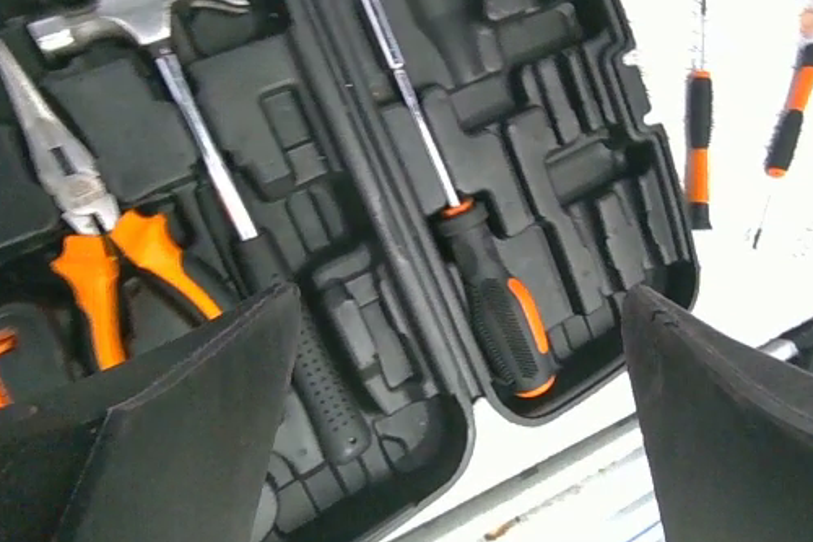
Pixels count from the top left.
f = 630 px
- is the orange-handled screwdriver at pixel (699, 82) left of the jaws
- no
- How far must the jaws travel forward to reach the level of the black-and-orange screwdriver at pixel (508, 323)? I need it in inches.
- 2.6 inches
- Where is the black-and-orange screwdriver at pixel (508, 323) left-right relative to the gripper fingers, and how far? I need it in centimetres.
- 2.0 centimetres to the right
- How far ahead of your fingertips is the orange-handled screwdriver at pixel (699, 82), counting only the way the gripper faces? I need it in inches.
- 8.7 inches
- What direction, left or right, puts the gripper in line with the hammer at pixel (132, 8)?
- left
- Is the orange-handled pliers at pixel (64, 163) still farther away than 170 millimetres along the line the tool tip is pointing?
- no
